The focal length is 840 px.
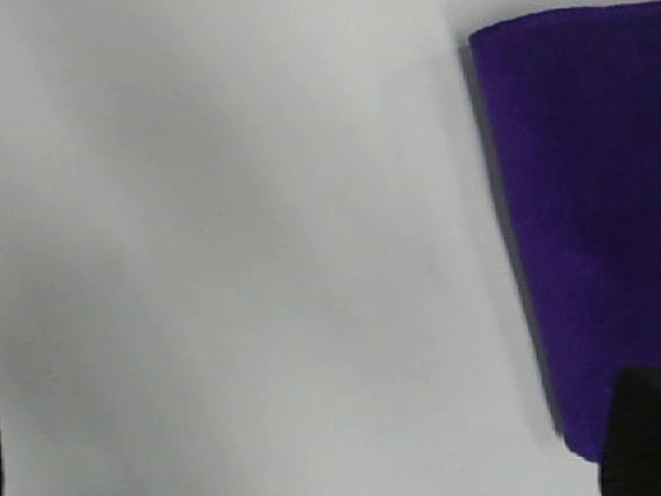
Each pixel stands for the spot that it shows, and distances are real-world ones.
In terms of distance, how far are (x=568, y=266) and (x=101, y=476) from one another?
0.176 m

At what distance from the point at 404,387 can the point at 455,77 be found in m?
0.114

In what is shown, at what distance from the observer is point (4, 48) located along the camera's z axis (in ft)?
0.921

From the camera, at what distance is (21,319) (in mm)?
275

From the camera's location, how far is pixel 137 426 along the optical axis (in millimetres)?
280

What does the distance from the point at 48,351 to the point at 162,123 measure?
0.280 ft

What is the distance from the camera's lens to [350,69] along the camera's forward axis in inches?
11.94

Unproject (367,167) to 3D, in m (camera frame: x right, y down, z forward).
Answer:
(0.013, -0.029, 0.301)

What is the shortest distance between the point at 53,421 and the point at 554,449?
17.3 cm

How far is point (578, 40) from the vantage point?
31.6 cm

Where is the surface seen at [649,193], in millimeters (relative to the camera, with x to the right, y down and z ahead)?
(118, -20, 316)

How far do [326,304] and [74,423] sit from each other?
0.303 ft

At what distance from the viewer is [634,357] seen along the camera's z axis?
0.310m

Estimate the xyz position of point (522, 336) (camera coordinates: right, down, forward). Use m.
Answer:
(0.069, 0.032, 0.308)

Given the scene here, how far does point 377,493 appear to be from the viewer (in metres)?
0.293

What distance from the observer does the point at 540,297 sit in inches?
11.99

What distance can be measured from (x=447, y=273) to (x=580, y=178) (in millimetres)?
61

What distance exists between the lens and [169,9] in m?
0.292
